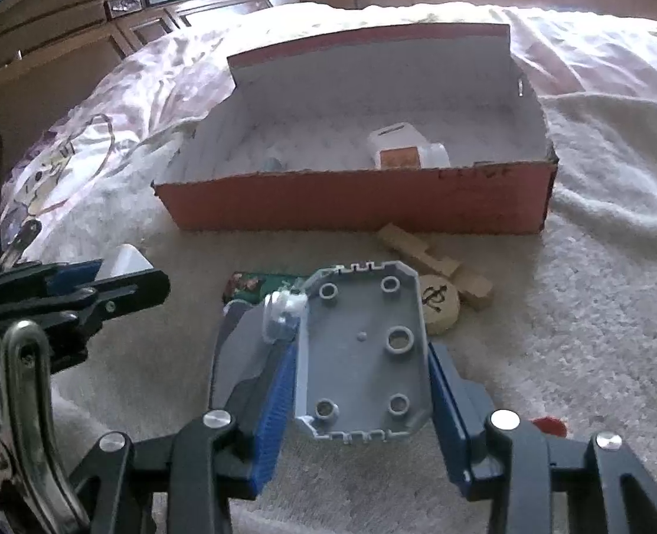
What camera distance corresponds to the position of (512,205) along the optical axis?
183 mm

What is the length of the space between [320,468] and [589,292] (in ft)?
0.54

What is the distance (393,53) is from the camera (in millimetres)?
278

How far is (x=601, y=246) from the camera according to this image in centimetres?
17.3

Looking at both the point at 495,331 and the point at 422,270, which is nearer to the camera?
the point at 495,331

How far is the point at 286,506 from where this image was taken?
134mm

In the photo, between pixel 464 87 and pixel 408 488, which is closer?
pixel 408 488

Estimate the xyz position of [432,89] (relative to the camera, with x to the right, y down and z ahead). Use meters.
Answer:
(0.094, -0.164, 0.295)

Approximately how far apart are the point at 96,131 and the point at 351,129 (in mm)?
498

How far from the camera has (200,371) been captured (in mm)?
194

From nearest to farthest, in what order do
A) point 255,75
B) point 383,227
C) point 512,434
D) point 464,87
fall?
point 512,434 < point 383,227 < point 464,87 < point 255,75

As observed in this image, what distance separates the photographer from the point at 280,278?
209 mm

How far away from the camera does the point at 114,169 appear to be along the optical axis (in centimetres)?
43.1

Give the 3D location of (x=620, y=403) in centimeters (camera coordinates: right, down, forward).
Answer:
(13.3, 6.5, 11.8)

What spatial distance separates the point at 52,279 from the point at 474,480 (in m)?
0.21

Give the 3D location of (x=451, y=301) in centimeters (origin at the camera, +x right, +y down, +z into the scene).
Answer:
(6.0, 1.7, 17.0)

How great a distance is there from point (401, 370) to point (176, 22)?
1.54 metres

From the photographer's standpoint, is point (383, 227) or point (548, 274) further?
point (383, 227)

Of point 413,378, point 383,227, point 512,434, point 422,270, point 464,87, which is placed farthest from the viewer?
point 464,87

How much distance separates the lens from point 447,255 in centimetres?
20.1

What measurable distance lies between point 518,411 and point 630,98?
13.23 inches

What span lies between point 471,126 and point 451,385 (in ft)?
0.86

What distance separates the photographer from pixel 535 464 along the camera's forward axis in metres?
0.06
